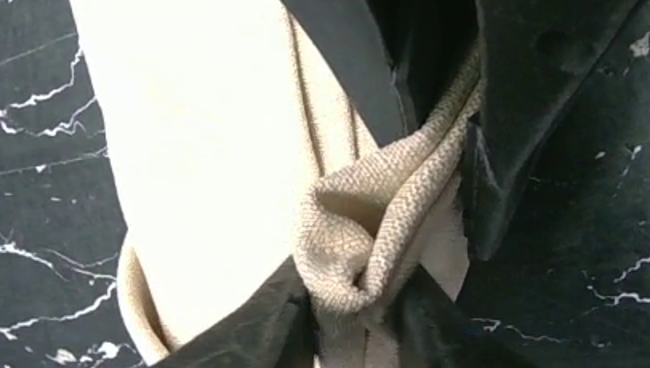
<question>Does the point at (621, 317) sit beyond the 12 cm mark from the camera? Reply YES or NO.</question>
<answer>YES.</answer>
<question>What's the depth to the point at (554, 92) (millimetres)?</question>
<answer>97</answer>
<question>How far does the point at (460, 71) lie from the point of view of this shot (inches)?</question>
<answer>5.0</answer>
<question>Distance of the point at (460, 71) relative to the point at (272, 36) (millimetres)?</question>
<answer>82</answer>
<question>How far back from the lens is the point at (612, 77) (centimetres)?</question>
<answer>16.7</answer>
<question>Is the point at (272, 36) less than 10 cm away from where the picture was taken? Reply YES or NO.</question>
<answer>NO.</answer>
